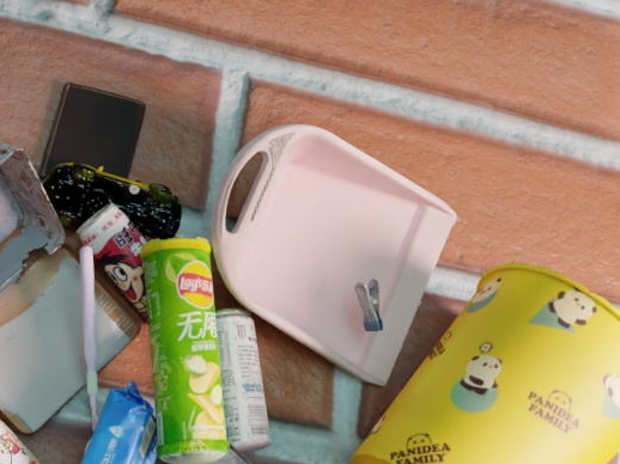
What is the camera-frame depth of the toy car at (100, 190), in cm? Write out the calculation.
Edges: (46, 192), (181, 208)
Actual size across the line of sight ≈ 14.6 cm
Size in pixels = √((181 - 46)² + (208 - 192)²) = 136 px
Focal length ≈ 1100 px
Depth = focal length · actual size / size in pixels = 1100 · 14.6 / 136 = 118.1 cm
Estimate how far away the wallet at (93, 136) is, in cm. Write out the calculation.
Edges: (69, 83), (43, 178)
Actual size across the line of sight ≈ 10.9 cm
Size in pixels = √((69 - 43)² + (178 - 83)²) = 98 px
Depth = focal length · actual size / size in pixels = 1100 · 10.9 / 98 = 122.3 cm
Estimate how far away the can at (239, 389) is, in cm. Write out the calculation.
Edges: (233, 309), (250, 451)
Actual size across the line of sight ≈ 15.1 cm
Size in pixels = √((250 - 233)² + (451 - 309)²) = 143 px
Depth = focal length · actual size / size in pixels = 1100 · 15.1 / 143 = 116.2 cm
